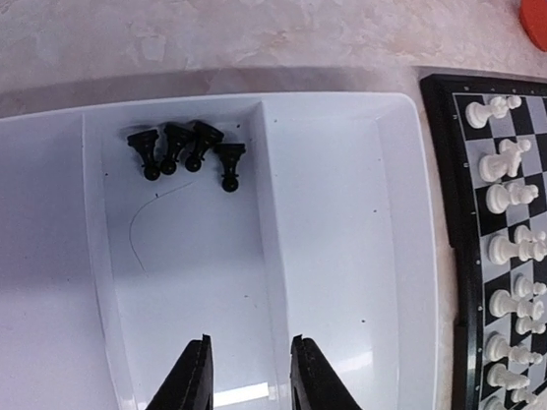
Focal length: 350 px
* **fingertip plane to the white tray at <344, 240>:** 9.0 centimetres
* **required lateral move for the white tray at <344, 240>:** Right
